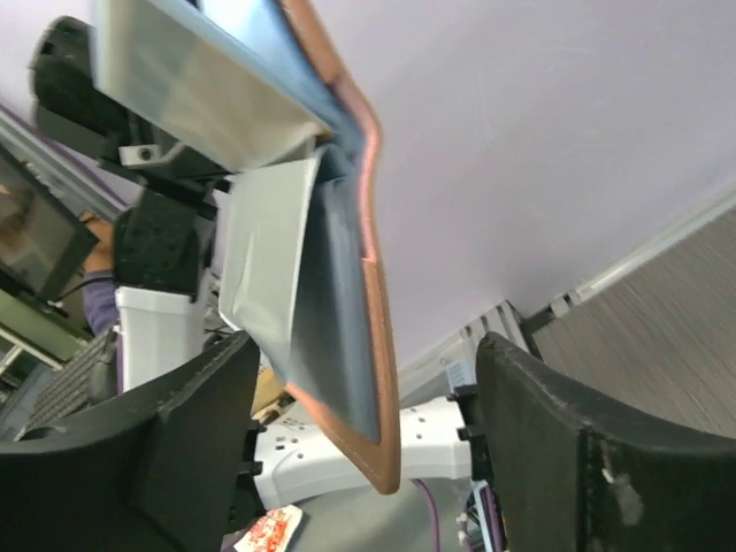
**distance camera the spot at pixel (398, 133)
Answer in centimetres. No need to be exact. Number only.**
64

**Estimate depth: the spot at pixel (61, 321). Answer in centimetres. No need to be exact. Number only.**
417

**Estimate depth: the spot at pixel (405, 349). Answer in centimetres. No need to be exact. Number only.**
83

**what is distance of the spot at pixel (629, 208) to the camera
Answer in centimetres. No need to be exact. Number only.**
69

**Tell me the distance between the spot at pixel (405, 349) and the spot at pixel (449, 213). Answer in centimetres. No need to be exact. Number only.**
25

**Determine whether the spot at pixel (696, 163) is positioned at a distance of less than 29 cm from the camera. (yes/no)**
No

